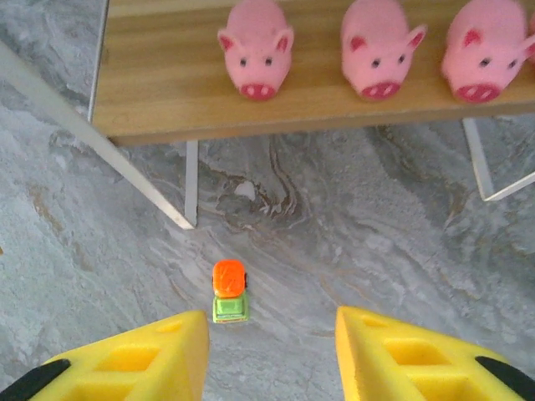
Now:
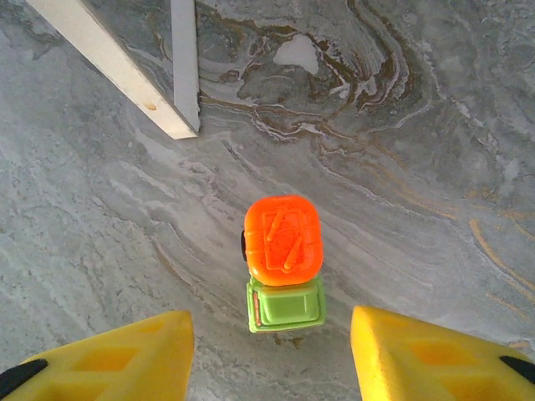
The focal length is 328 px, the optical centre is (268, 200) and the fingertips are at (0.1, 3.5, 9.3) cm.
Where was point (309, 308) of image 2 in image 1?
[237, 307]
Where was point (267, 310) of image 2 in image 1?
[220, 307]
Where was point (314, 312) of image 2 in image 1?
[239, 309]
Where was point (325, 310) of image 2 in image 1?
[248, 312]
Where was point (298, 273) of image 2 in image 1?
[233, 291]
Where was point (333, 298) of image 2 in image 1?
[254, 309]
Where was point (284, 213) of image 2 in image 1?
[229, 267]
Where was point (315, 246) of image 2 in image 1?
[241, 281]
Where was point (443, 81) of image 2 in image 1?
[311, 207]
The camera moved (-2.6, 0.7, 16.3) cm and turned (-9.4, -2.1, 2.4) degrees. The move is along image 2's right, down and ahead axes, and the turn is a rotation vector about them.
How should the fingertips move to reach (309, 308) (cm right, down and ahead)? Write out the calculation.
Match in image 1: (237, 307)
Lens distortion: small
With the camera's turn undone = (237, 307) rotated by (9.4, 2.1, -2.4) degrees = (253, 251)
Parallax in y = 251 - 308 = -57 px
Pixels from centre = 251 - 200 = 51 px
Depth = (focal length * move down - pixels from centre * move ahead) / parallax = (328 * 0.7 - 51 * 16.3) / (-57) = (229.6 - 831.3) / (-57) = -601.7 / (-57) = 10.6 cm
Right of the camera = (x - centre x) * depth / focal length = (309 - 268) * 10.6 / 328 = 1.3 cm
Down from the camera = (y - centre y) * depth / focal length = (308 - 200) * 10.6 / 328 = 3.5 cm
From the fingertips = (right, down, depth) - fingertips = (1.3, 3.5, 10.6) - (0.1, 3.5, 9.3) = (1.2, 0.0, 1.3) cm
Between the fingers? maybe
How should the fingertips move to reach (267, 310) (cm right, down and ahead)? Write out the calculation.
Match in image 1: (220, 307)
Lens distortion: small
With the camera's turn undone = (220, 307) rotated by (9.4, 2.1, -2.4) degrees = (237, 251)
Parallax in y = 251 - 310 = -59 px
Pixels from centre = 251 - 200 = 51 px
Depth = (focal length * move down - pixels from centre * move ahead) / parallax = (328 * 0.7 - 51 * 16.3) / (-59) = (229.6 - 831.3) / (-59) = -601.7 / (-59) = 10.2 cm
Right of the camera = (x - centre x) * depth / focal length = (267 - 268) * 10.2 / 328 = 0.0 cm
Down from the camera = (y - centre y) * depth / focal length = (310 - 200) * 10.2 / 328 = 3.4 cm
From the fingertips = (right, down, depth) - fingertips = (0.0, 3.4, 10.2) - (0.1, 3.5, 9.3) = (-0.1, -0.1, 0.9) cm
Between the fingers? maybe
